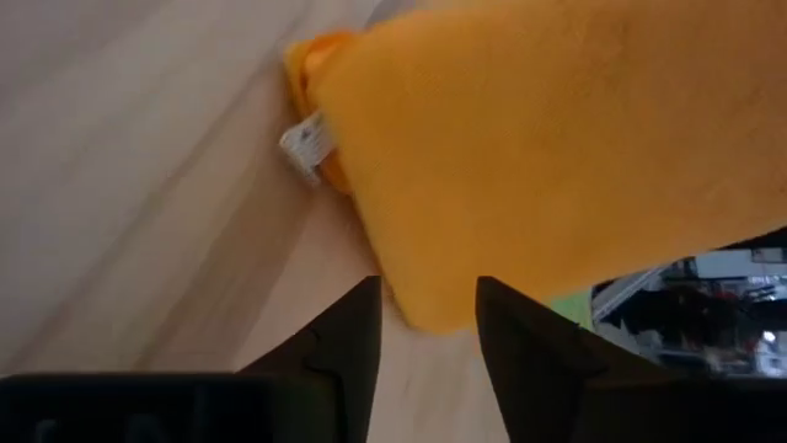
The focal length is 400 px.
fingertips to the small white tag: 8.2 centimeters
